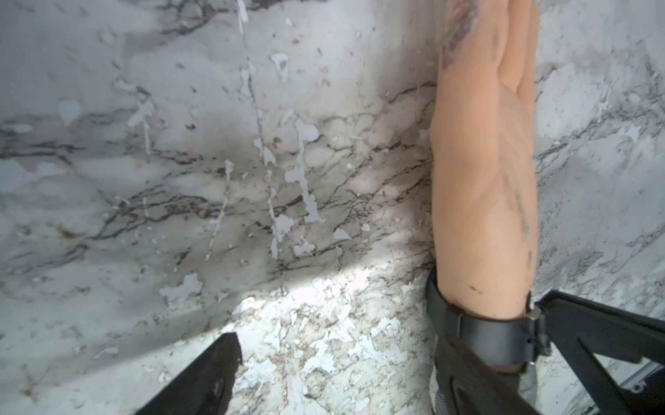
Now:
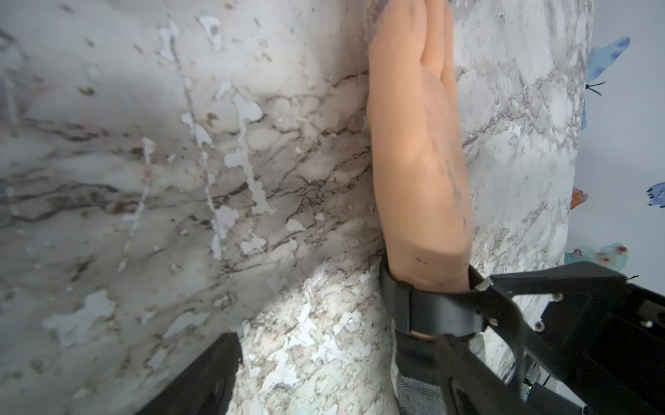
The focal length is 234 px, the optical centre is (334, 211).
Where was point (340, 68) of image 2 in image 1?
[398, 84]
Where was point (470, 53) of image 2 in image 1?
[568, 44]
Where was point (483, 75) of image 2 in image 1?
[585, 68]
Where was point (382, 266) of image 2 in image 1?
[430, 281]
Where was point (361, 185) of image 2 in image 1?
[410, 199]
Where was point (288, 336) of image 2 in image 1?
[328, 330]
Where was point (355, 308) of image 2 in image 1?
[395, 316]
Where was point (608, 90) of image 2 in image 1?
out of view
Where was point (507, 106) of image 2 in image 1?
[620, 103]
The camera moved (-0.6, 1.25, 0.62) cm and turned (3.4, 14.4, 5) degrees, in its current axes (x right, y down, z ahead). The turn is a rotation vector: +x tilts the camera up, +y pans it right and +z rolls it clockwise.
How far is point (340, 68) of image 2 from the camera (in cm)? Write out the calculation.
In image 1: (398, 84)
Lens distortion: small, but non-square pixels can throw off triangulation
Depth ≈ 11.1 cm
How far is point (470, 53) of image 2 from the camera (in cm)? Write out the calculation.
In image 1: (568, 44)
Lens distortion: small, but non-square pixels can throw off triangulation
Depth ≈ 17.5 cm
